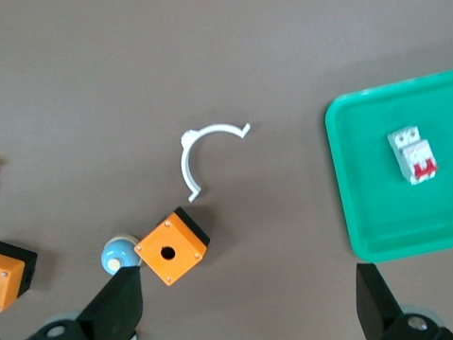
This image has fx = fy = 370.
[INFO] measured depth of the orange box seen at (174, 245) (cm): 53.4
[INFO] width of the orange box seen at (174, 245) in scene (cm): 8.8
